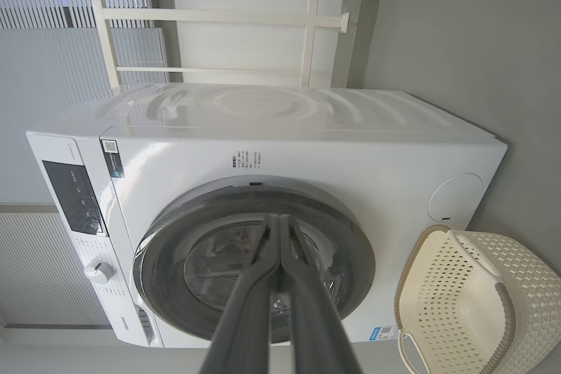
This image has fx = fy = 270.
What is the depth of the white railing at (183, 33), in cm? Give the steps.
True size: about 78.9 cm
Endpoints: (98, 33), (314, 33)
Size in the image = 314 - 98 = 216 px
Depth = focal length * true size / size in the image = 270 * 78.9 / 216 = 98.6 cm
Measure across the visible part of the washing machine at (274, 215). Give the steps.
True size: about 75.2 cm
Endpoints: (61, 215), (471, 215)
Size in the image = 471 - 61 = 410 px
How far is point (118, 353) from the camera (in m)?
1.605
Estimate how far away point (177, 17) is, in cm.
89.4
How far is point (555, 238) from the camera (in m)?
0.374
